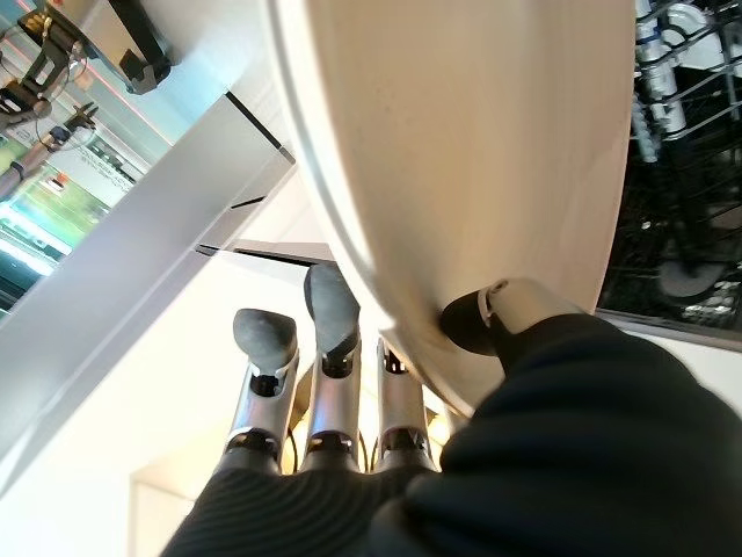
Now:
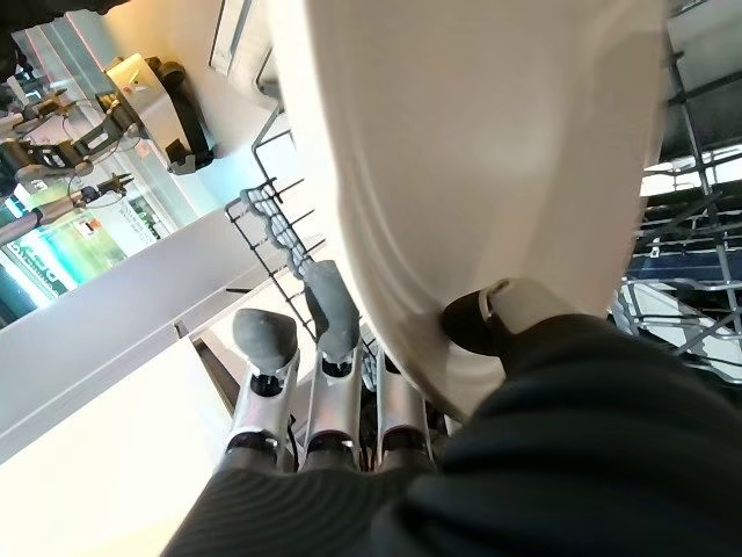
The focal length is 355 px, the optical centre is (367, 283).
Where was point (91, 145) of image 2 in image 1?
[39, 80]
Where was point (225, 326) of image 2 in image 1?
[258, 231]
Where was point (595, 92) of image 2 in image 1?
out of view
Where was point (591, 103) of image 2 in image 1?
out of view
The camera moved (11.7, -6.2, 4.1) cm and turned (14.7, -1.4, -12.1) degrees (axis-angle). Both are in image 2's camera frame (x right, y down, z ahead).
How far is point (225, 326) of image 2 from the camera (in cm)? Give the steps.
In image 1: (258, 231)
Lens distortion: small
With the camera's turn undone = (258, 231) rotated by (-14.7, 1.4, 12.1) degrees = (272, 302)
Parallax in x = 272 - 225 = 47 px
Pixels from centre = 272 - 367 = -95 px
Depth = (focal length * move right - pixels from centre * move ahead) / parallax = (355 * 11.7 - (-95) * 4.1) / 47 = (4153.5 - (-389.5)) / 47 = 4543 / 47 = 96.7 cm
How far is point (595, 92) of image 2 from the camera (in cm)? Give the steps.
In image 1: out of view, so can't triangulate
Estimated depth: about 16.1 cm
